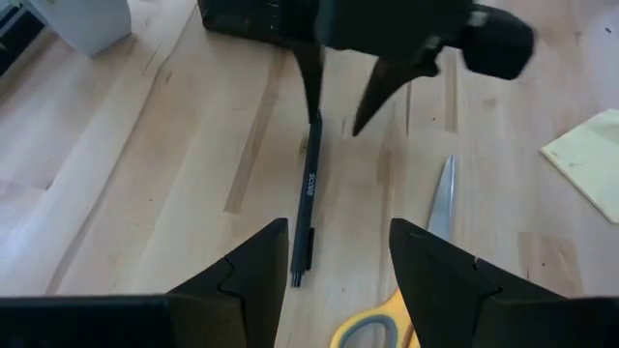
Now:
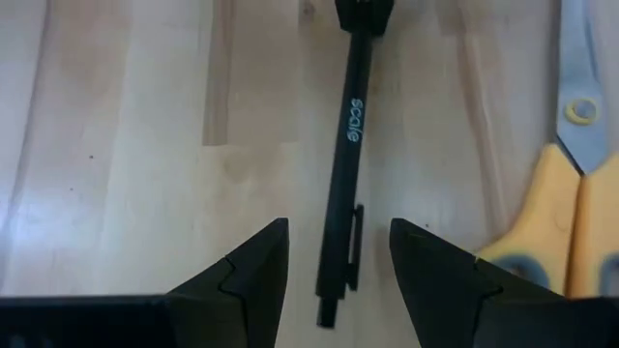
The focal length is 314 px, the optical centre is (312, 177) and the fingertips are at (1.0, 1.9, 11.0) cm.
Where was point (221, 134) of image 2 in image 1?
[236, 207]
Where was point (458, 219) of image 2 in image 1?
[361, 288]
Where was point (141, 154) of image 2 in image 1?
[184, 206]
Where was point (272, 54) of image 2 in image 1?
[278, 167]
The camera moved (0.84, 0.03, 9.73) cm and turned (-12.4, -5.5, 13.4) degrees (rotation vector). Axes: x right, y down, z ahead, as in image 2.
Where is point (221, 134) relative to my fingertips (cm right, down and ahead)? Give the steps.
Match in image 1: (236, 207)
Lens distortion: small
Without the rotation = (236, 207) rotated by (12.4, 5.5, -13.4) degrees = (268, 152)
Disparity in x = 268 − 221 = 47 px
Pixels from centre = 268 − 312 = -44 px
Depth = (focal length × move right − pixels from centre × move ahead) ÷ disparity = (314 × 0.84 − (-44) × 9.73) ÷ 47 = (263.76 − (-428.12)) ÷ 47 = 691.88 ÷ 47 = 14.7 cm
Right of the camera = (x − centre x) × depth ÷ focal length = (221 − 312) × 14.7 ÷ 314 = -4.3 cm
Down from the camera = (y − centre y) × depth ÷ focal length = (134 − 177) × 14.7 ÷ 314 = -2.0 cm
Offset = (right, down, depth) − fingertips = (-4.3, -2.0, 14.7) − (1.0, 1.9, 11.0) = (-5.3, -3.9, 3.7) cm
If I closed now, would that point be between the fingertips? no
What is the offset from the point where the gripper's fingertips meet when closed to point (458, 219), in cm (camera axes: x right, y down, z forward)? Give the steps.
Match in image 1: (361, 288)
Lens distortion: small
Without the rotation = (361, 288) rotated by (12.4, 5.5, -13.4) degrees = (405, 201)
Disparity in x = 405 − 458 = -53 px
Pixels from centre = 405 − 312 = 93 px
Depth = (focal length × move right − pixels from centre × move ahead) ÷ disparity = (314 × 0.84 − 93 × 9.73) ÷ (-53) = (263.76 − 904.89) ÷ (-53) = -641.13 ÷ (-53) = 12.1 cm
Right of the camera = (x − centre x) × depth ÷ focal length = (458 − 312) × 12.1 ÷ 314 = 5.6 cm
Down from the camera = (y − centre y) × depth ÷ focal length = (219 − 177) × 12.1 ÷ 314 = 1.6 cm
Offset = (right, down, depth) − fingertips = (5.6, 1.6, 12.1) − (1.0, 1.9, 11.0) = (4.6, -0.3, 1.1) cm
If I closed now, would that point be between the fingertips? maybe
